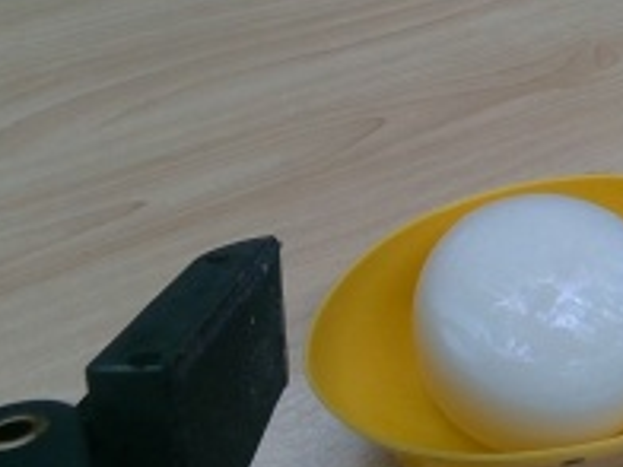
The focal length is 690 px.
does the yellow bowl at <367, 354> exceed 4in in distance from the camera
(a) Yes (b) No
a
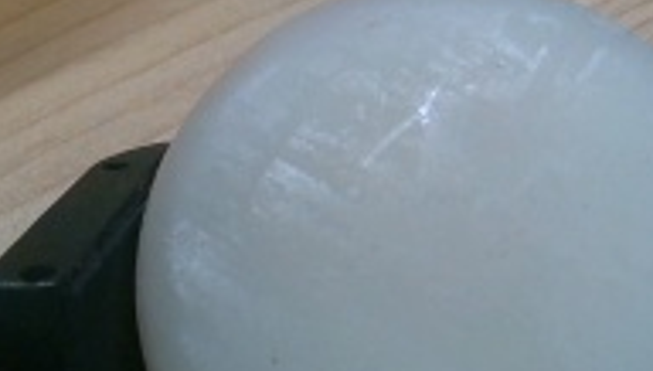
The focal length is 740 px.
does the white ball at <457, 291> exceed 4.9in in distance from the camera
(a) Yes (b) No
b
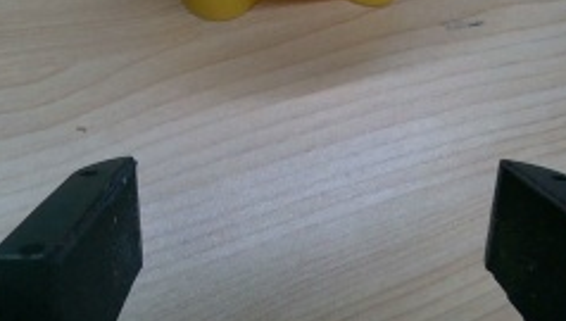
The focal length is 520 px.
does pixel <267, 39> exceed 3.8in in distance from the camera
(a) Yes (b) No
a
